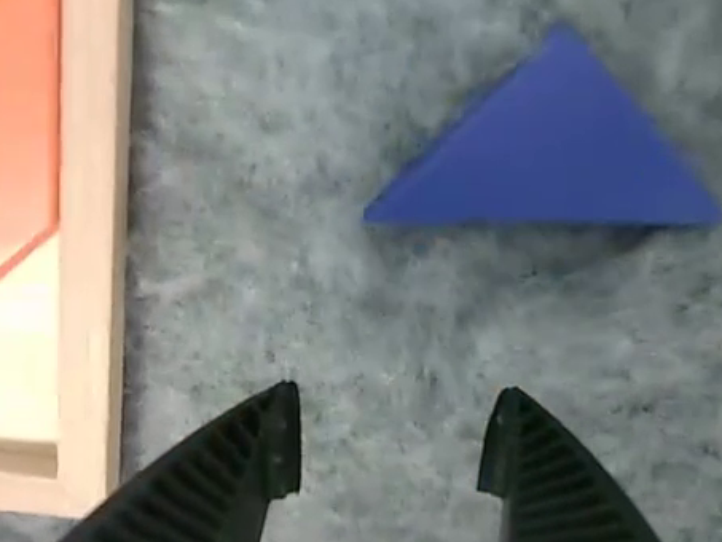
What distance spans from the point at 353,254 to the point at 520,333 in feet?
0.127

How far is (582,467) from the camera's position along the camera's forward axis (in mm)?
104

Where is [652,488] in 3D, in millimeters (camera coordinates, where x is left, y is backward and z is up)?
(-64, -158, -48)

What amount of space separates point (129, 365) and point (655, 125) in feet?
0.380

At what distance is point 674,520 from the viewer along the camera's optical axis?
16.0cm

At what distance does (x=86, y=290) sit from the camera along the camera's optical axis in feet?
0.456

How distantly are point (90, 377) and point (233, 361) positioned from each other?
0.028m

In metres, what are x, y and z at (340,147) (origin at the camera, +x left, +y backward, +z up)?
(0.004, -0.139, 0.024)

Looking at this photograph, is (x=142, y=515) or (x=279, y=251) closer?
(x=142, y=515)

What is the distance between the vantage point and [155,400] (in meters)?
0.153

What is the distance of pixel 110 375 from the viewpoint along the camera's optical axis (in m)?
0.144

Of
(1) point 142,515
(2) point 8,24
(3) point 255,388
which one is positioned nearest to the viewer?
(1) point 142,515

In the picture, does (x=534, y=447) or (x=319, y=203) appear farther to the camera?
(x=319, y=203)

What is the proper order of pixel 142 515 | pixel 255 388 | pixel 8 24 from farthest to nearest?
1. pixel 255 388
2. pixel 8 24
3. pixel 142 515

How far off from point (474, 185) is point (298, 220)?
0.035 metres

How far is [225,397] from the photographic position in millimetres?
153

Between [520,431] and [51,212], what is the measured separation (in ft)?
0.306

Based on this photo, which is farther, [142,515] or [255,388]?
[255,388]

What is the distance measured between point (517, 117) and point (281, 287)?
0.056 metres

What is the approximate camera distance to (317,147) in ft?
0.457

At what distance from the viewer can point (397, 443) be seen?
0.155 meters

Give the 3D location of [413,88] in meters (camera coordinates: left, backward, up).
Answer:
(-0.010, -0.137, 0.034)

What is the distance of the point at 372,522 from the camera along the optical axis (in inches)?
6.32
